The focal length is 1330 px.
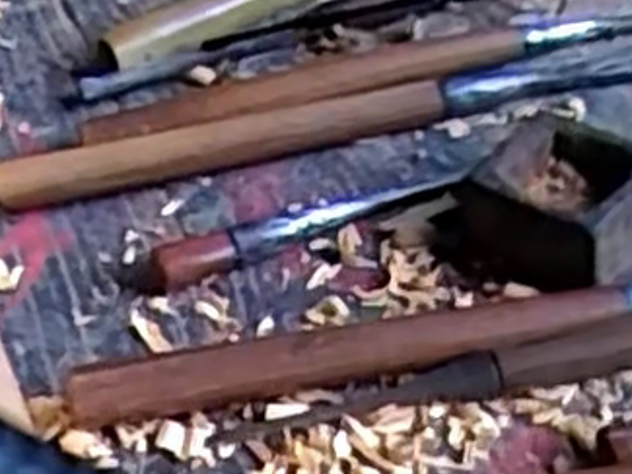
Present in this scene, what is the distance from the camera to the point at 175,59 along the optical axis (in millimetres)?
499

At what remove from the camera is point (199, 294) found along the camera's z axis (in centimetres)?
41.5

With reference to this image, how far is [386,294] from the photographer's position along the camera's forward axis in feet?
1.325

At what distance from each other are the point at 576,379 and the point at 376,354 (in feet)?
0.180

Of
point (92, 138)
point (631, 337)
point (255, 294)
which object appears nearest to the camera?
point (631, 337)

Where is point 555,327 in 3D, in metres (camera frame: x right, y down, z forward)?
(0.066, 0.025, 0.370)

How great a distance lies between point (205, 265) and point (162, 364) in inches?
2.27

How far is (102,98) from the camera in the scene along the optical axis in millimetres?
499

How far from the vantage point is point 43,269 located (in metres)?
0.431

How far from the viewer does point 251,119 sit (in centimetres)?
45.3

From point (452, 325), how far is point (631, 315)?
49 millimetres

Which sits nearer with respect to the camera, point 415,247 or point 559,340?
point 559,340

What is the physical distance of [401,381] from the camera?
1.215 feet

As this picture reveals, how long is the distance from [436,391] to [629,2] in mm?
206

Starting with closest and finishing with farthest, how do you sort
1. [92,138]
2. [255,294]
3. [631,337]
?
[631,337] < [255,294] < [92,138]

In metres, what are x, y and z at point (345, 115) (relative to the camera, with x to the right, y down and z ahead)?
(0.010, -0.041, 0.455)

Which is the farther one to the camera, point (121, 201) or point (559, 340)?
point (121, 201)

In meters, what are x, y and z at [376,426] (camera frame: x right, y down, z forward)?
(0.016, 0.052, 0.364)

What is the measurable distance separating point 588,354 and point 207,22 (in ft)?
0.700

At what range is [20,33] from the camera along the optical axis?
1.792ft

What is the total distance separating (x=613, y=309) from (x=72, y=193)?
18.5 cm

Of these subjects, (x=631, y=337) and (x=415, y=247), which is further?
(x=415, y=247)

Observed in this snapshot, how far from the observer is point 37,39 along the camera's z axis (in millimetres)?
545
